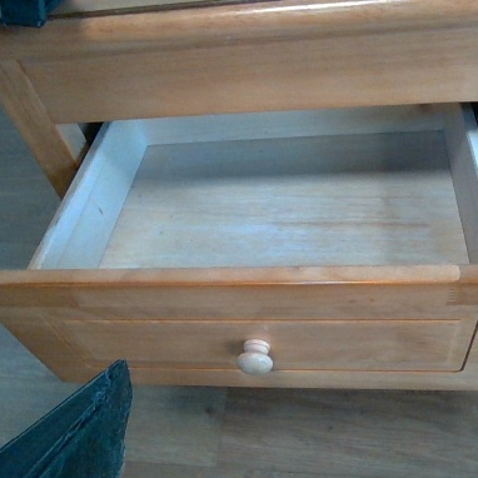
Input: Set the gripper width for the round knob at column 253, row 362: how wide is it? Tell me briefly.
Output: About 2.1 centimeters across.
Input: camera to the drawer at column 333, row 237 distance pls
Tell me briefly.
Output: 46.0 centimeters from the camera.
